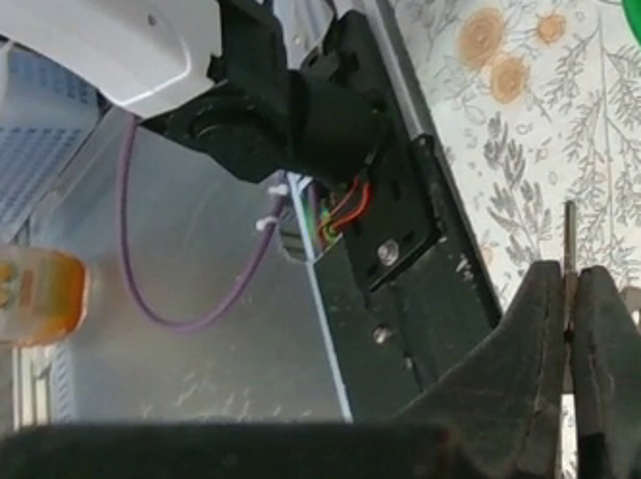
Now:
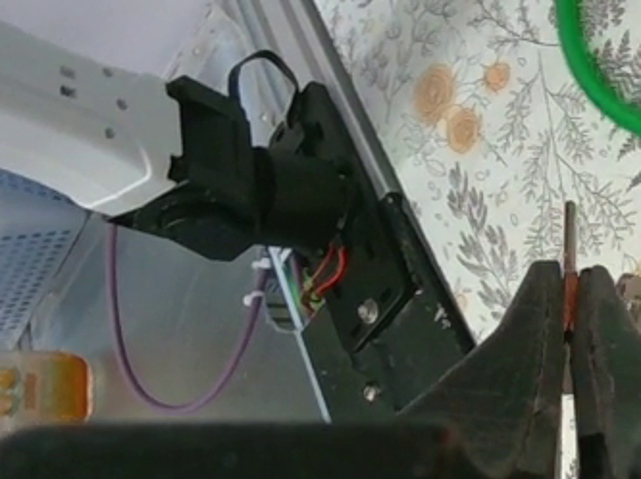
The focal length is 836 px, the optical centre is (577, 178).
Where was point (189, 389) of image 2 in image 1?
[189, 306]
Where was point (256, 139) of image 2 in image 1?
[290, 61]
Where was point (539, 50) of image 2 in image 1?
[600, 7]
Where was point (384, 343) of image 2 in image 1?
[400, 286]
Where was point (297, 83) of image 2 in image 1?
[336, 10]
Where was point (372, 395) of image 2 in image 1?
[382, 337]
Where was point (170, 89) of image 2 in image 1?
out of view
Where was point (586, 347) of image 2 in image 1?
on the gripper
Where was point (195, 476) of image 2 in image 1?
on the gripper
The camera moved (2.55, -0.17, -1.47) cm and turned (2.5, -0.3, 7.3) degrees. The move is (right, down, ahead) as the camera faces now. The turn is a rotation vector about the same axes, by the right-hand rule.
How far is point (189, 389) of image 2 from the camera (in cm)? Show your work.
In image 1: (189, 306)
Lens distortion: small
Without the rotation = (189, 306) rotated by (-2.5, 0.3, -7.3) degrees = (213, 392)
Disparity in x = 213 - 189 = 24 px
Pixels from centre = 213 - 577 = -364 px
Depth = (focal length * move right - pixels from centre * move ahead) / disparity = (836 * 2.55 - (-364) * (-1.47)) / 24 = (2131.8 - 535.08) / 24 = 1596.72 / 24 = 66.5 cm
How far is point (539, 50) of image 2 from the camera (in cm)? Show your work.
In image 1: (600, 7)
Lens distortion: small
Without the rotation = (600, 7) rotated by (-2.5, 0.3, -7.3) degrees = (585, 43)
Disparity in x = 585 - 539 = 46 px
Pixels from centre = 585 - 577 = 8 px
Depth = (focal length * move right - pixels from centre * move ahead) / disparity = (836 * 2.55 - 8 * (-1.47)) / 46 = (2131.8 - (-11.76)) / 46 = 2143.56 / 46 = 46.6 cm
